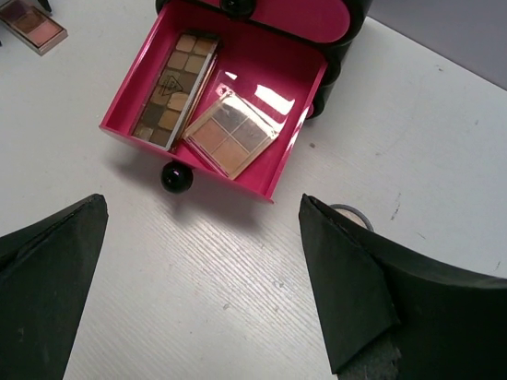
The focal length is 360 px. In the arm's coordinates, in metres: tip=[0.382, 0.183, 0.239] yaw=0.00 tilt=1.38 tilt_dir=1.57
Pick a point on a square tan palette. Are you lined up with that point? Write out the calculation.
Square tan palette: at (234, 133)
Where the gripper would land if lowered straight down: (210, 289)
Gap right in the picture ≈ 0.022 m
Gap up in the picture ≈ 0.132 m
Picture right, in the arm's axes = (cos(yaw), sin(yaw)) = (cos(0.00), sin(0.00)) = (1.000, 0.000)
Picture up, in the arm's axes = (-sin(yaw), cos(yaw)) = (0.000, 1.000)
Move = gap right × picture right + gap up × picture up = 0.022 × (1.000, 0.000) + 0.132 × (0.000, 1.000) = (0.022, 0.132) m
Goal = tip + move = (0.382, 0.183) + (0.022, 0.132) = (0.404, 0.315) m
Length of the move = √(0.022² + 0.132²) = 0.134 m
Lined up (within 0.02 m)? 0.134 ≥ 0.02, so no
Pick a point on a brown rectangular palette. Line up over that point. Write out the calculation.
Brown rectangular palette: at (176, 85)
Where the gripper would land if lowered straight down: (210, 289)
Gap right in the picture ≈ -0.035 m
Gap up in the picture ≈ 0.182 m
Picture right, in the arm's axes = (cos(yaw), sin(yaw)) = (cos(0.00), sin(0.00)) = (1.000, 0.000)
Picture up, in the arm's axes = (-sin(yaw), cos(yaw)) = (0.000, 1.000)
Move = gap right × picture right + gap up × picture up = -0.035 × (1.000, 0.000) + 0.182 × (0.000, 1.000) = (-0.035, 0.182) m
Goal = tip + move = (0.382, 0.183) + (-0.035, 0.182) = (0.347, 0.365) m
Length of the move = √((-0.035)² + 0.182²) = 0.185 m
Lined up to begin with (within 0.02 m)? 0.185 ≥ 0.02, so no
